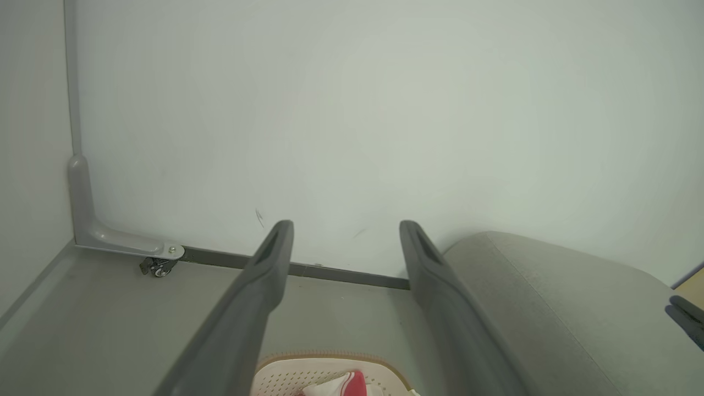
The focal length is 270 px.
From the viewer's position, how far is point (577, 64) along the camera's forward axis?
0.56m

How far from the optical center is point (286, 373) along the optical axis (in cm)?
43.5

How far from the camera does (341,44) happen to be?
473 millimetres

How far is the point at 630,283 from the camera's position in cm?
69.6

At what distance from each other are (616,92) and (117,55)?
1.03m

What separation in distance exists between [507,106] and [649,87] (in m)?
0.39

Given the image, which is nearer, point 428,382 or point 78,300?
point 78,300

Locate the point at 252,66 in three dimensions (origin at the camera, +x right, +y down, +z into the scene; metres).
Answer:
(-0.170, -0.215, 0.467)

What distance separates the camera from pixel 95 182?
0.52 meters

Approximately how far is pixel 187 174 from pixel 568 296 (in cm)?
81.3

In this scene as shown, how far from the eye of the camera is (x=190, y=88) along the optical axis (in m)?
0.47

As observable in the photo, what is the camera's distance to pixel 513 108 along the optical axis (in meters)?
0.60

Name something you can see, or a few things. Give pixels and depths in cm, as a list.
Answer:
- wall [352,110]: 54.1 cm

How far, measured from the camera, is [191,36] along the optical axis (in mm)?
425

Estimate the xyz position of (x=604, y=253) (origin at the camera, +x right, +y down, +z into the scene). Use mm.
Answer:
(994, 247, 1015)

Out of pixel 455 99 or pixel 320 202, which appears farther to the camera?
pixel 320 202

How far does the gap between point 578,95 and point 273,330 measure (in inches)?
34.79
